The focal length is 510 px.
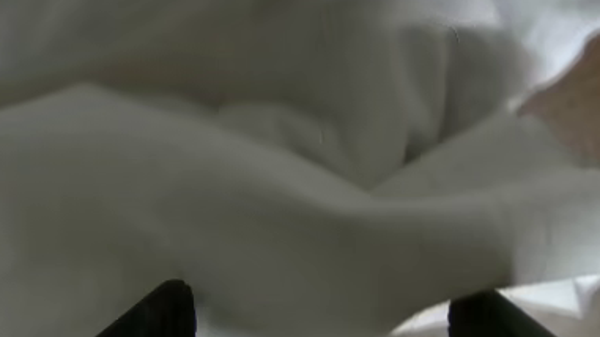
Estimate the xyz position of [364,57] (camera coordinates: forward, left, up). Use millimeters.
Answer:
(107, -14, 24)

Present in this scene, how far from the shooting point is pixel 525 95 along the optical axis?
111mm

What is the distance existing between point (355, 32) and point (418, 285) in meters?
0.053

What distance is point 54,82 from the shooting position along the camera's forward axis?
0.112 m

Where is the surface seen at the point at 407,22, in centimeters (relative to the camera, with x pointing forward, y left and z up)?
(10.5, -2.3, 3.1)

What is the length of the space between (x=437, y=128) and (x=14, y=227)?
0.094m

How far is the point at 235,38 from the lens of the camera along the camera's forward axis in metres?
0.109

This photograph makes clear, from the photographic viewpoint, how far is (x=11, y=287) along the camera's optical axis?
4.65 inches

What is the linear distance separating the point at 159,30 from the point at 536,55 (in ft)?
0.267

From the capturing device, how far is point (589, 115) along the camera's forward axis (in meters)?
0.115

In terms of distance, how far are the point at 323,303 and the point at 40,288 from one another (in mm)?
63

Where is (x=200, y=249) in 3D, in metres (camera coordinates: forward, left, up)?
(0.107, 0.020, -0.016)

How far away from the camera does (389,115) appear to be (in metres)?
0.108

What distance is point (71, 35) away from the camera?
4.30 inches

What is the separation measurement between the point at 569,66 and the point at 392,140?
0.145 ft

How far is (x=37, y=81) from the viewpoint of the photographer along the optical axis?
112 mm

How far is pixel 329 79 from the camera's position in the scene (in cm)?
10.9

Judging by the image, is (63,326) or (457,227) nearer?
(457,227)

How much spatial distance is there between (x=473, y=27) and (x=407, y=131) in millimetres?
26
